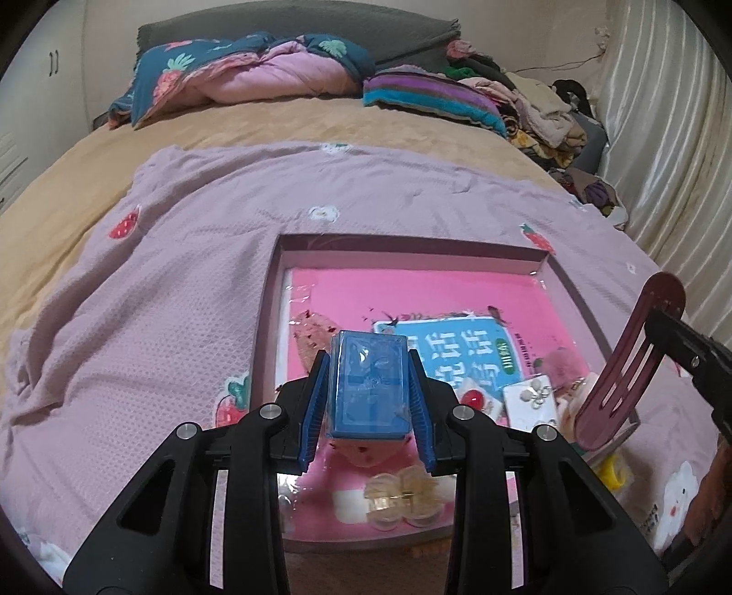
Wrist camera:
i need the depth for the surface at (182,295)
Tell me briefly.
Somewhere near 0.198 metres.
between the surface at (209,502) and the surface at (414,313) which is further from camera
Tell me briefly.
The surface at (414,313) sits farther back.
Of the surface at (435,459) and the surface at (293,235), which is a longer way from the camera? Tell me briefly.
I'd go with the surface at (293,235).
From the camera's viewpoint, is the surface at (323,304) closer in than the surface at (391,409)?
no
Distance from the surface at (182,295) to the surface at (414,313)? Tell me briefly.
0.196 metres
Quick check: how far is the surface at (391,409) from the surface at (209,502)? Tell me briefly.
It comes to 0.070 metres.
